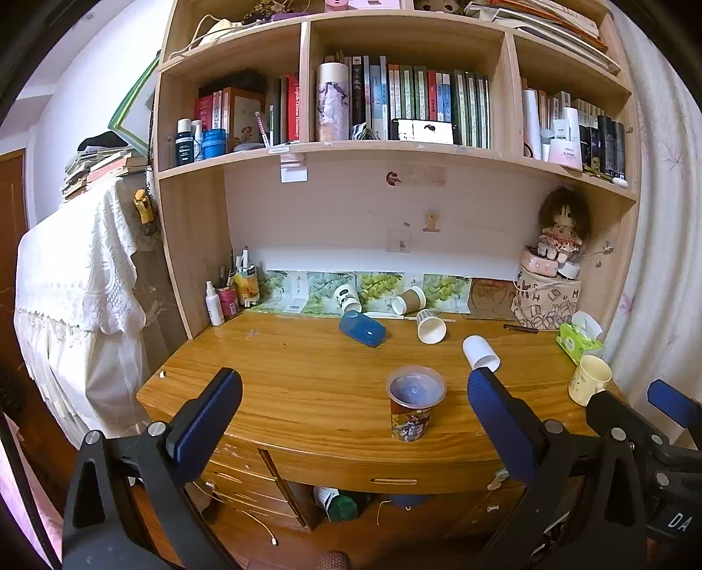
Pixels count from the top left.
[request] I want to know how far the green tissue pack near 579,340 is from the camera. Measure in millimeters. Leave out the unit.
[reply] 488
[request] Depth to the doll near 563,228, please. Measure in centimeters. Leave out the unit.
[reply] 57.1
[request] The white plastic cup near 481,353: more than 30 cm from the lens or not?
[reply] yep
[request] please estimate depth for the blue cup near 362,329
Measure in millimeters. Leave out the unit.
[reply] 629
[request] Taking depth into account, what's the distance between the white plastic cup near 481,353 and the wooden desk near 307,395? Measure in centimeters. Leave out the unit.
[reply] 36.3
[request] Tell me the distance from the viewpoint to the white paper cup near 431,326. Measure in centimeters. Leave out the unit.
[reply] 63.2
